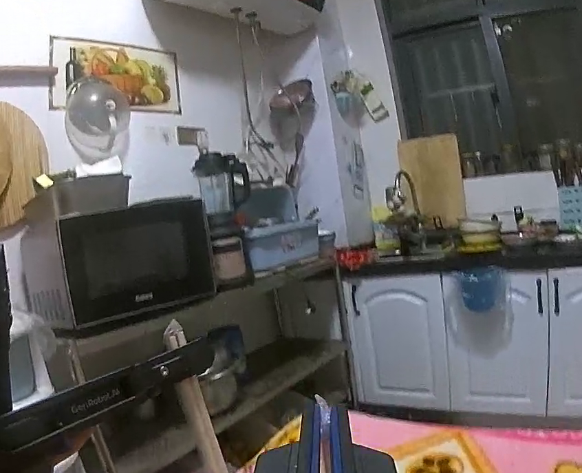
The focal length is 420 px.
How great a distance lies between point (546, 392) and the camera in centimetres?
131.2

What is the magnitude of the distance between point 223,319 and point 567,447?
1.42 meters

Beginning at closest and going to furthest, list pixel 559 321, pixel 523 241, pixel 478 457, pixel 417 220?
1. pixel 478 457
2. pixel 559 321
3. pixel 523 241
4. pixel 417 220

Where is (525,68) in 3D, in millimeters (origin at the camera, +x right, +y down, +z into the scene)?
(1165, -924, 1823)

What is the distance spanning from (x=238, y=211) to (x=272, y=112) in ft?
2.52

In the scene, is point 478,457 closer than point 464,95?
Yes

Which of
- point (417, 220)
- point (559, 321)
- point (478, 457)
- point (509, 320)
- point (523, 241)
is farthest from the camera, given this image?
point (417, 220)

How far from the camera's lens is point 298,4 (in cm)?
178.7

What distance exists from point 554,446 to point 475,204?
5.202 feet

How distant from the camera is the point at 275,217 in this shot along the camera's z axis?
1.75m

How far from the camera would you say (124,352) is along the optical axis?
1320 millimetres

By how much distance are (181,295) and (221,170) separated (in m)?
0.48

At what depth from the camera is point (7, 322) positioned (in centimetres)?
17.0

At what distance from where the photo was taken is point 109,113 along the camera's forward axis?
1.29 meters

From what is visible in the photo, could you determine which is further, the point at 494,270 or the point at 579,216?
the point at 579,216

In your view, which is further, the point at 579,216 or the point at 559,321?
the point at 579,216

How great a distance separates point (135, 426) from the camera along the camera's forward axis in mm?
1131

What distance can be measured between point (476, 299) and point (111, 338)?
118.0cm

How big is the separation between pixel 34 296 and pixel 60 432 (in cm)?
108.5

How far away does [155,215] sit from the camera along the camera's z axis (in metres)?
1.02

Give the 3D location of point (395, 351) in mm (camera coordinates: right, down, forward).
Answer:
(432, 471, 1668)

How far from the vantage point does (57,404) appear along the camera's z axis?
0.15 meters

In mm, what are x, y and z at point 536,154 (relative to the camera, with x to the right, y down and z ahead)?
(1177, -448, 1792)
